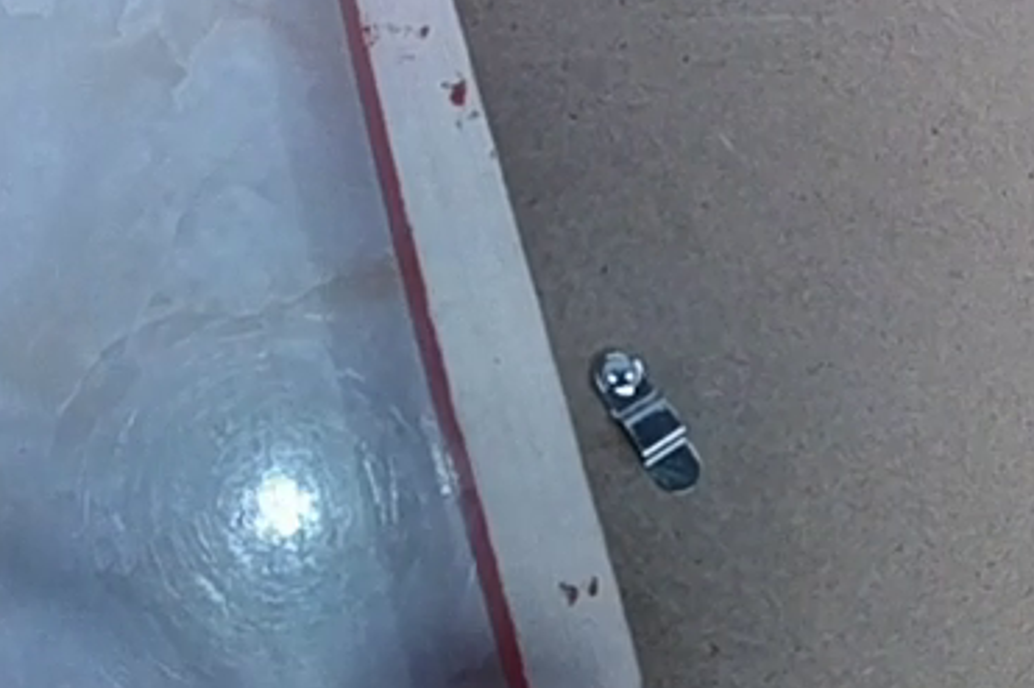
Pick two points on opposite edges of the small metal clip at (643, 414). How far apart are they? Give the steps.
True size: about 2.4 cm
Opposite edges: (603, 351), (688, 485)
Size in pixels = sqrt((688 - 603)^2 + (485 - 351)^2) = 159 px
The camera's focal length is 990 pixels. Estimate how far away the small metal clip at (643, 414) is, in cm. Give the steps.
Depth = focal length * true size / size in pixels = 990 * 2.4 / 159 = 14.9 cm
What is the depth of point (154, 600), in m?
0.14
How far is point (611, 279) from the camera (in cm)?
15.1
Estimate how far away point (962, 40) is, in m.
0.17
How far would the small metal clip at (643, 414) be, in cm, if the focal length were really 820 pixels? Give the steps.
Depth = focal length * true size / size in pixels = 820 * 2.4 / 159 = 12.4 cm
